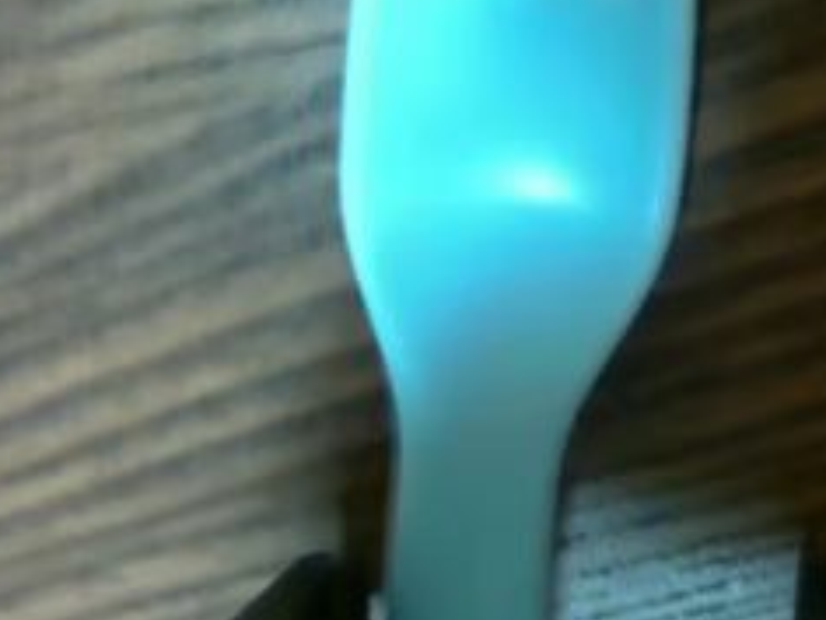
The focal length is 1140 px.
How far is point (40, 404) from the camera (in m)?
0.100
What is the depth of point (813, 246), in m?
0.089
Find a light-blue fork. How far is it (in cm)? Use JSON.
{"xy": [519, 68], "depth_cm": 8.3}
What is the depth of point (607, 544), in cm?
9.8
